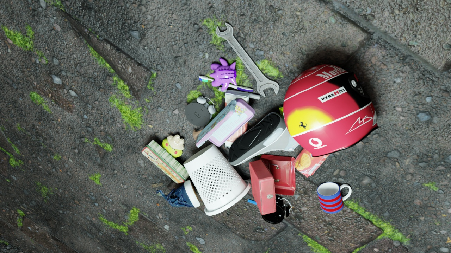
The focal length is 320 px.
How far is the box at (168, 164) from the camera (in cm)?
128.1
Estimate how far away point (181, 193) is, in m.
1.182
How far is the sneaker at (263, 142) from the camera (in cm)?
106.7
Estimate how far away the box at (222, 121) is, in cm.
103.5
